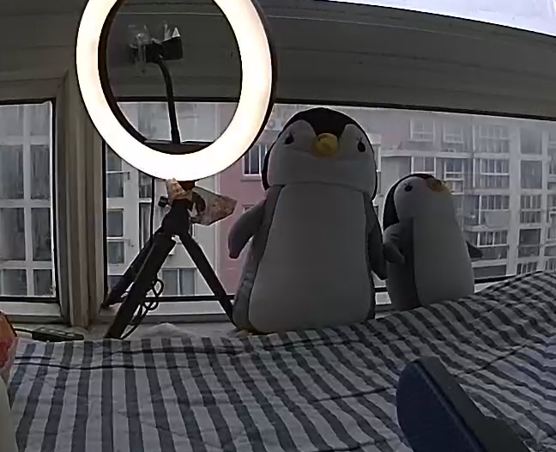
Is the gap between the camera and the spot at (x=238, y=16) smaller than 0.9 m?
Yes

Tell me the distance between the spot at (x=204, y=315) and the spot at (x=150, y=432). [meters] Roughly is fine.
0.35 m

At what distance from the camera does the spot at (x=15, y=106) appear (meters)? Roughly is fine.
0.68 m

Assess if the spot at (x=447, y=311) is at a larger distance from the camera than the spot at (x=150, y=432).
Yes

